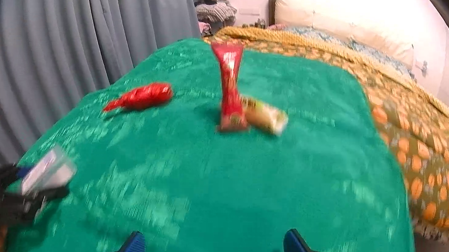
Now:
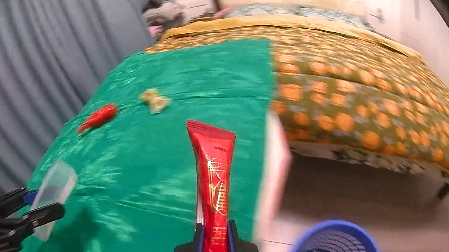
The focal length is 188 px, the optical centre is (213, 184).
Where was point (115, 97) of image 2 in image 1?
[162, 79]
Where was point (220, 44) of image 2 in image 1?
[295, 58]
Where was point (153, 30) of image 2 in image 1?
[201, 25]
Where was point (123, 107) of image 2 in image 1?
[178, 93]
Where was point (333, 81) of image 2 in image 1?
[414, 141]
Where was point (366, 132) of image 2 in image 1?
[429, 202]
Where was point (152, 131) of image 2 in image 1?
[245, 148]
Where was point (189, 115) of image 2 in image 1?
[302, 142]
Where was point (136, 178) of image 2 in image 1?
[230, 242]
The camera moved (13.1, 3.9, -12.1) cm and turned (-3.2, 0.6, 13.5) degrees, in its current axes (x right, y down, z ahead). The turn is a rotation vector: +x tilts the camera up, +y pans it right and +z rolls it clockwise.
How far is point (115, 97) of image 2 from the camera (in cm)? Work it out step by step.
In image 1: (162, 79)
Lens distortion: too large to triangulate
Depth ≈ 49.3 cm
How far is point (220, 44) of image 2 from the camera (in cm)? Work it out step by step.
In image 1: (295, 58)
Lens distortion: too large to triangulate
Depth ≈ 57.8 cm
